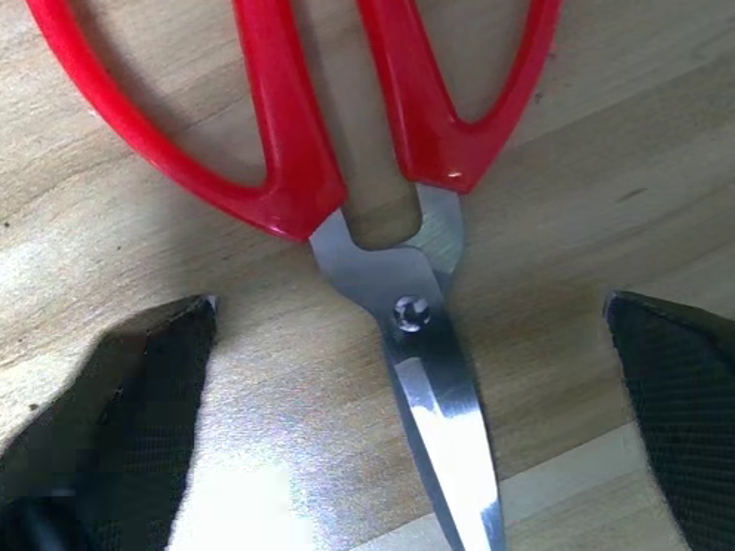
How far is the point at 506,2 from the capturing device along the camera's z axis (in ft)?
0.333

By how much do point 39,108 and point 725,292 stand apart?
129mm

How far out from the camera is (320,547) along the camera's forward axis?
11.3 cm

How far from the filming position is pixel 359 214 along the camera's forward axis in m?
0.103

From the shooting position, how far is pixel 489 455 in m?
0.109

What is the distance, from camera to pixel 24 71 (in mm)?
95

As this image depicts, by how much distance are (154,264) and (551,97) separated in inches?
3.00

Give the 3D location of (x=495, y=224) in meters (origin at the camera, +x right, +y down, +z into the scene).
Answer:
(0.023, -0.009, 0.105)

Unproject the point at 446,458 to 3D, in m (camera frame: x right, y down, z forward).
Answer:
(0.014, 0.034, 0.108)

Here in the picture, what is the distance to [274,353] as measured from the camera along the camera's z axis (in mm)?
106

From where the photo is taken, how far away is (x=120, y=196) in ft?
0.323

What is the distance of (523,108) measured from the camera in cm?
10.3

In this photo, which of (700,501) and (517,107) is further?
(517,107)

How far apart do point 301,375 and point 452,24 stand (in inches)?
2.68

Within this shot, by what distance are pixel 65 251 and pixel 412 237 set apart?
0.060 meters

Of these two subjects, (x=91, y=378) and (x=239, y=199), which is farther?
(x=239, y=199)

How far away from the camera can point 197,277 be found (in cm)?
10.2

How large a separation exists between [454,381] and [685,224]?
2.09 inches

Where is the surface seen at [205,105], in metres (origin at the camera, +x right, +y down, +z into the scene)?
(-0.028, -0.029, 0.098)

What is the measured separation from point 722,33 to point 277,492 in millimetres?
120
